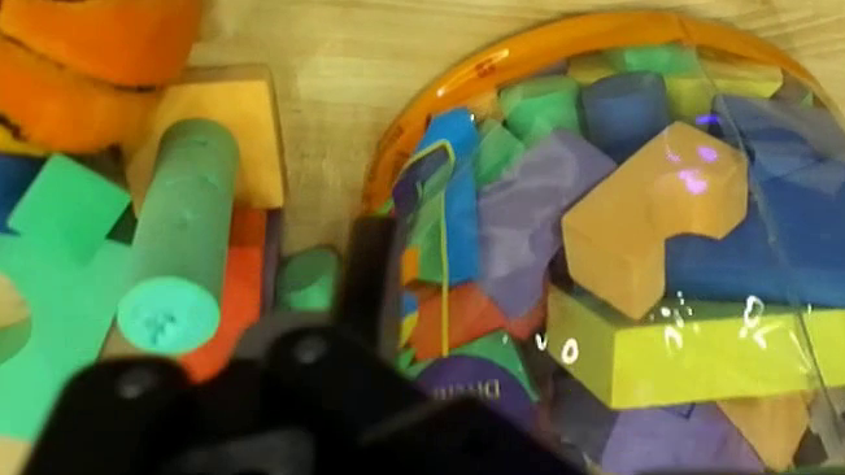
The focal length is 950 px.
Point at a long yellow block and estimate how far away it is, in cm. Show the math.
Location: (710, 349)
Opposite edges: (721, 398), (727, 302)
Span in pixels = sqrt((727 - 721)^2 + (398 - 302)^2) = 96 px
Real span ≈ 4.2 cm
Distance = focal length * real span / span in pixels = 950 * 4.2 / 96 = 41.6 cm
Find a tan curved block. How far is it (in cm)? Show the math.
Location: (675, 194)
Opposite edges: (582, 286), (728, 145)
Span in pixels = sqrt((728 - 582)^2 + (286 - 145)^2) = 203 px
Real span ≈ 8.6 cm
Distance = focal length * real span / span in pixels = 950 * 8.6 / 203 = 40.2 cm
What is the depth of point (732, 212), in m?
0.410
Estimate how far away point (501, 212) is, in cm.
40.2
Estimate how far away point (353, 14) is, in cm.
47.9
